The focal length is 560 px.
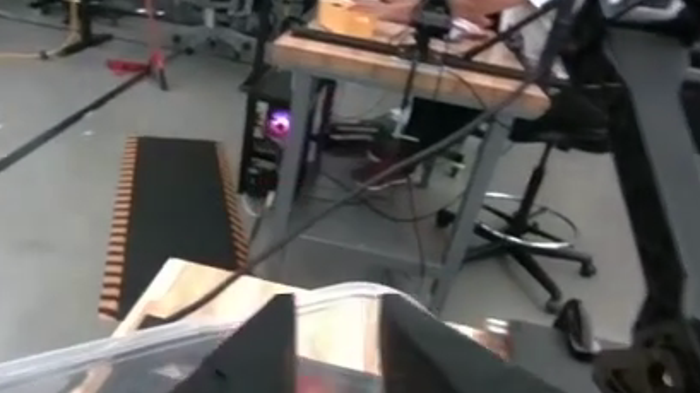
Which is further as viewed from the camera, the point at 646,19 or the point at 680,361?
the point at 646,19

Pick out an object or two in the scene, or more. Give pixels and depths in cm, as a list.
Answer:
- desk [486, 87]: 140.5 cm

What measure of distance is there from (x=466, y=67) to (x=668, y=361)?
120.1 cm

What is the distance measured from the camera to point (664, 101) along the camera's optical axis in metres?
0.439

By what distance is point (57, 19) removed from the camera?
13.987ft

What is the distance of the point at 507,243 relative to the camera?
2152 millimetres

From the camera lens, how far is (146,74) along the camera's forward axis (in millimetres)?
3570

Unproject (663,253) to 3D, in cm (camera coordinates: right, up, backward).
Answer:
(20.5, -3.9, -38.8)

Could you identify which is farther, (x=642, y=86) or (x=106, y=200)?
(x=106, y=200)

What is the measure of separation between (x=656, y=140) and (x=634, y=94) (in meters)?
0.040

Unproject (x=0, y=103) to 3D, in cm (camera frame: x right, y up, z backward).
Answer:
(-194.3, 52.2, -288.4)

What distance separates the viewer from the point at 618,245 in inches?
102.43

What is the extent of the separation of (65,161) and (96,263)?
0.845 metres

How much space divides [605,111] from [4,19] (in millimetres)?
4988

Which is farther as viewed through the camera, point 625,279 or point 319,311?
point 625,279

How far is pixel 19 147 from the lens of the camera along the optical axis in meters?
2.460

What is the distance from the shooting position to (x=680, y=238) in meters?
0.384

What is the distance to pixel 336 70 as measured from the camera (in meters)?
1.446
